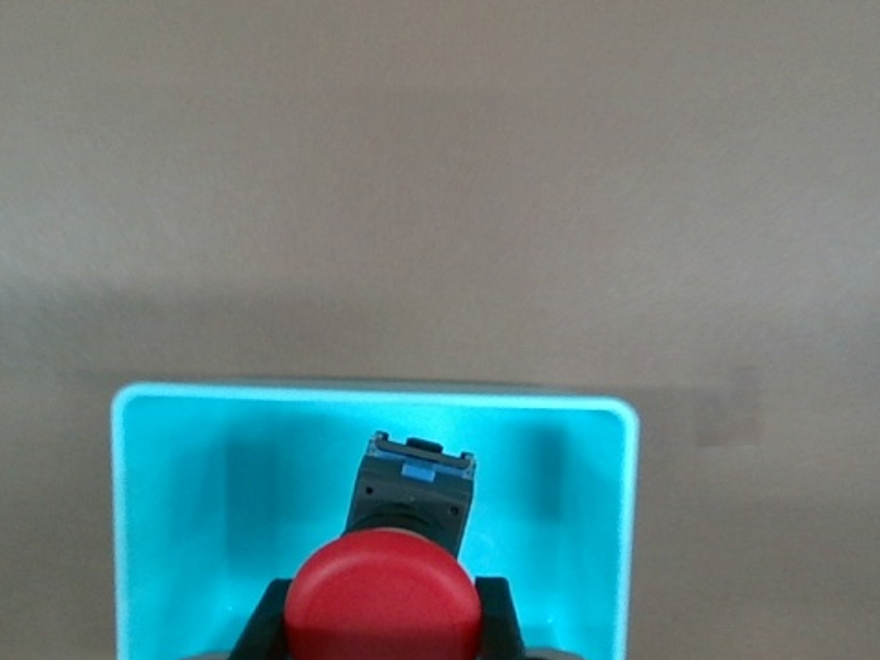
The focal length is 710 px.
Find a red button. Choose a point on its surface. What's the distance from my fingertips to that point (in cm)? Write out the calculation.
Where the fingertips would meet: pixel (389, 619), depth ≈ 16.4 cm
Red button: pixel (381, 607), depth ≈ 13.9 cm
Forward = object depth - fingertip depth = 13.9 - 16.4 = -2.5 cm
Right of the fingertips ≈ 0.0 cm
Down from the fingertips ≈ -1.2 cm
Total distance = √(forward² + right² + down²) = √((-2.5)² + 0.0² + (-1.2)²) = 2.8 cm
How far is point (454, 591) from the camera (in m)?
0.139
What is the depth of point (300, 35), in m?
0.249
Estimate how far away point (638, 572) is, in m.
0.265
